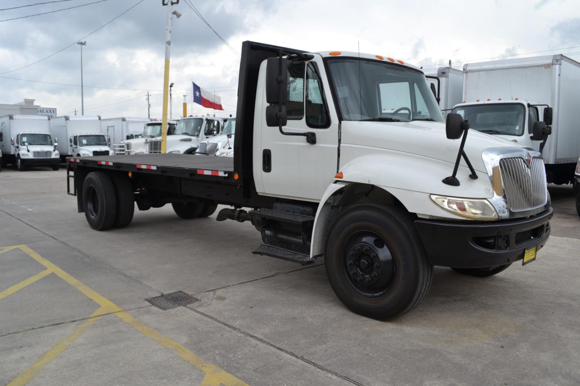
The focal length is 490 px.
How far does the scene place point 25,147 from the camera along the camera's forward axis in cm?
2569

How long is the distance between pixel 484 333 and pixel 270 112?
2840 mm

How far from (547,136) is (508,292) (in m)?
7.45

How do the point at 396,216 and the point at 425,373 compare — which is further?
the point at 396,216

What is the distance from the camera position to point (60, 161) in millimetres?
28781

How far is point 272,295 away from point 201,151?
38.0 feet

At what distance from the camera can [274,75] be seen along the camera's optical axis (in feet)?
15.2

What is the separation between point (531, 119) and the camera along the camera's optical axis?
10.4m

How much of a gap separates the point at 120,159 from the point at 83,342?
5330mm

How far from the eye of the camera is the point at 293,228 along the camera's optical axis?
5188 mm

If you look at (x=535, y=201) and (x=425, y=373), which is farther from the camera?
(x=535, y=201)

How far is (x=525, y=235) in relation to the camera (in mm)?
4328

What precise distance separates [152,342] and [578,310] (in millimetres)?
4023

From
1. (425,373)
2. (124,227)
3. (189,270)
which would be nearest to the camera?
(425,373)

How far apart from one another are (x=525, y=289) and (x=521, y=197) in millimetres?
1712

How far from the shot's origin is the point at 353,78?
4891 millimetres

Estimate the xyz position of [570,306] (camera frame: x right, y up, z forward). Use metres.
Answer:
(2.80, -1.14, 4.86)

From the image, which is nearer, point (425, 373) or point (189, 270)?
point (425, 373)

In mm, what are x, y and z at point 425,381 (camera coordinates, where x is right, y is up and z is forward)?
(935, -1302, 3342)

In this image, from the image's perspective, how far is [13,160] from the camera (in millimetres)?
27656

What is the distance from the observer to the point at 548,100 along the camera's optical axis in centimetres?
1134

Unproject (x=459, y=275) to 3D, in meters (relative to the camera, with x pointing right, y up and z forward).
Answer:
(2.08, -1.01, 5.95)

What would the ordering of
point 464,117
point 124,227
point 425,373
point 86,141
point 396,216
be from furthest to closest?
1. point 86,141
2. point 464,117
3. point 124,227
4. point 396,216
5. point 425,373
